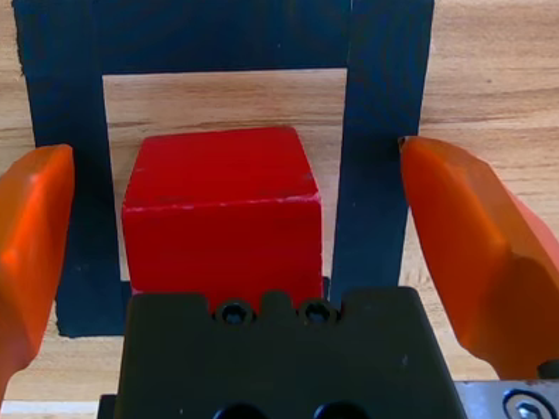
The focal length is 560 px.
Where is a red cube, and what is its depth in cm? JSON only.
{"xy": [222, 205], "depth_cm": 10.8}
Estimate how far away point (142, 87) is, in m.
0.14
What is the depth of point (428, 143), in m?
0.13
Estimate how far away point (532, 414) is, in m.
0.07
